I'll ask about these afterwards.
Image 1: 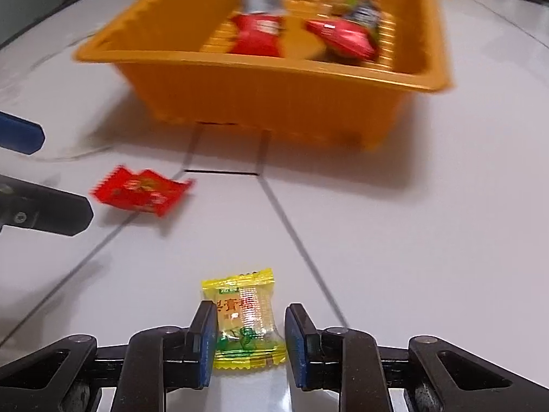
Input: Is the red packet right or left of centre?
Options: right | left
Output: left
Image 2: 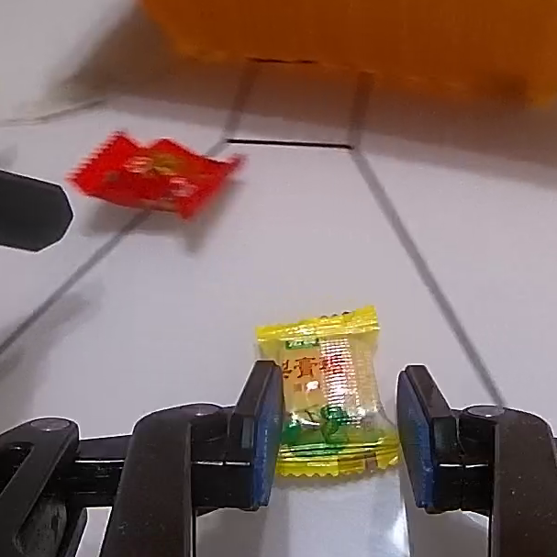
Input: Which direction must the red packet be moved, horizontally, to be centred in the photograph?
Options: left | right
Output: right
